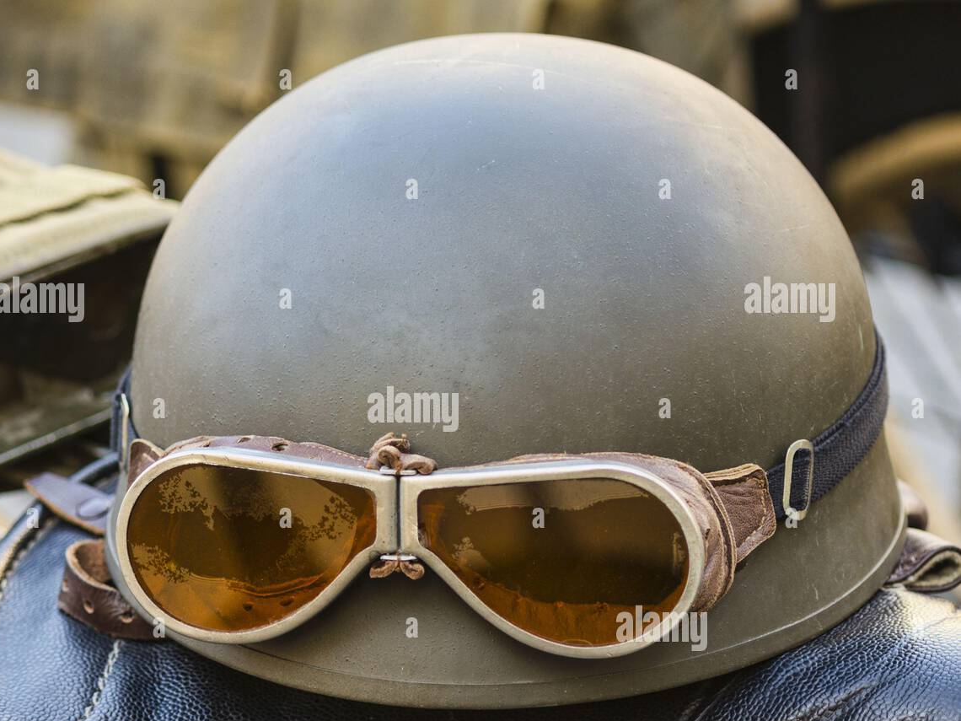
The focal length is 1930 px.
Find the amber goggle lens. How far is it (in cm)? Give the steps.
Position in the image: (562, 554)
Edges: (422, 525), (685, 580)
Span in the image = √((685 − 422)² + (580 − 525)²) = 269 px
Real span ≈ 7.8 cm
Depth = focal length × real span / span in the image = 1930 × 7.8 / 269 = 56.0 cm
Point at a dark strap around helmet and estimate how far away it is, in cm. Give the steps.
Position in the image: (824, 446)
Edges: (117, 424), (873, 441)
Span in the image = √((873 − 117)² + (441 − 424)²) = 756 px
Real span ≈ 24.0 cm
Depth = focal length × real span / span in the image = 1930 × 24.0 / 756 = 61.3 cm
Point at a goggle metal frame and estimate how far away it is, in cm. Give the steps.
Position in the image: (405, 534)
Edges: (120, 521), (702, 547)
Span in the image = √((702 − 120)² + (547 − 521)²) = 583 px
Real span ≈ 16.9 cm
Depth = focal length × real span / span in the image = 1930 × 16.9 / 583 = 55.9 cm
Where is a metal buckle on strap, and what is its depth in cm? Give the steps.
Position in the image: (790, 478)
Edges: (795, 520), (801, 440)
Span in the image = √((801 − 795)² + (520 − 440)²) = 80 px
Real span ≈ 2.5 cm
Depth = focal length × real span / span in the image = 1930 × 2.5 / 80 = 60.3 cm
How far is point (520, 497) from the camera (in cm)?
55.8
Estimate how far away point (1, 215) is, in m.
0.758
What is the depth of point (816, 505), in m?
0.610
